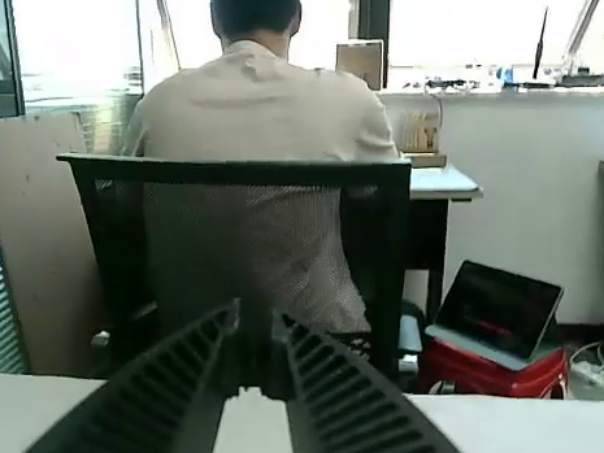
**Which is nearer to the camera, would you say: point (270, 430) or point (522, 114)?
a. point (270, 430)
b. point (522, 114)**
a

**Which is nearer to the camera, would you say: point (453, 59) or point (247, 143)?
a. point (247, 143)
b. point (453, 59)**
a

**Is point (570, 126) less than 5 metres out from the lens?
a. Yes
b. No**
a

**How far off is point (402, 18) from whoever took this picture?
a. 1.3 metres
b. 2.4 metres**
b

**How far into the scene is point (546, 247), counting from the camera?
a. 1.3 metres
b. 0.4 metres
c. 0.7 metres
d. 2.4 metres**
d

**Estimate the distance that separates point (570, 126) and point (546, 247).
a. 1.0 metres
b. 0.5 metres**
b

